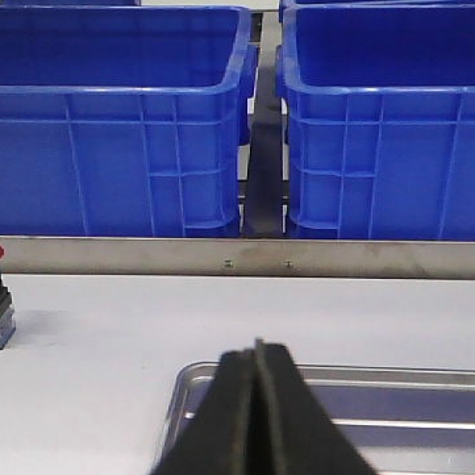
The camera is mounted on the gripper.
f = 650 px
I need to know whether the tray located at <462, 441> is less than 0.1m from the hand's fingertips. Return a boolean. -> False
